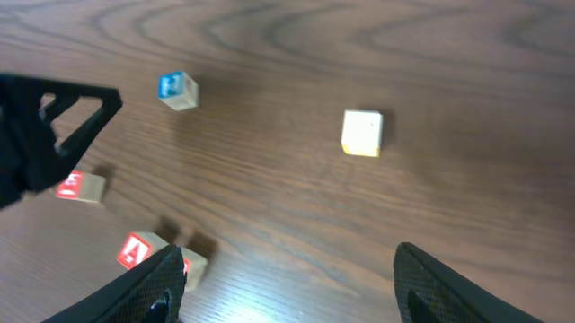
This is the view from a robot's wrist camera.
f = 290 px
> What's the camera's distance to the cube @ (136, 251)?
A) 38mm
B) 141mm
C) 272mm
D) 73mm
C
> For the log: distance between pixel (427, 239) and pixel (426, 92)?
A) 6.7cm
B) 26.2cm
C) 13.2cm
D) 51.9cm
C
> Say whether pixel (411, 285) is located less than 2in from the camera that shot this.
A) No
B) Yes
A
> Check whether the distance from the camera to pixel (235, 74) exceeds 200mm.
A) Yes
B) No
A
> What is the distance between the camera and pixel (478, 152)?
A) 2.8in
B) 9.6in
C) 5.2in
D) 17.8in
B
